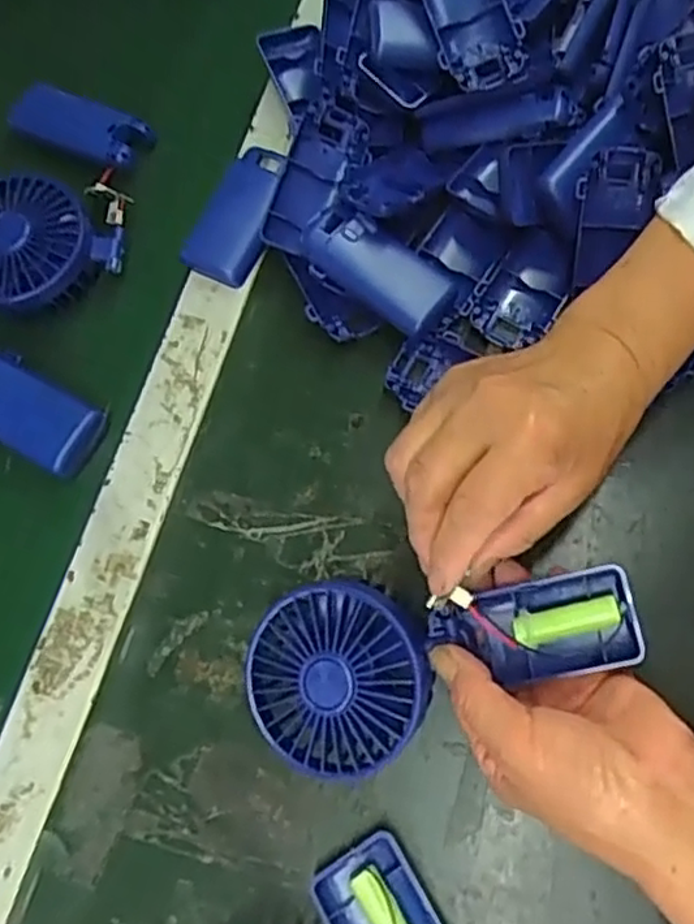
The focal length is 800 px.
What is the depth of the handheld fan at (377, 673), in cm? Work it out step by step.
Edges: (253, 719), (621, 568)
Physical span ~ 18.5 cm
Span in the image = sqrt((621 - 253)**2 + (719 - 568)**2) = 398 px
Distance = focal length * physical span / span in the image = 800 * 18.5 / 398 = 37.2 cm
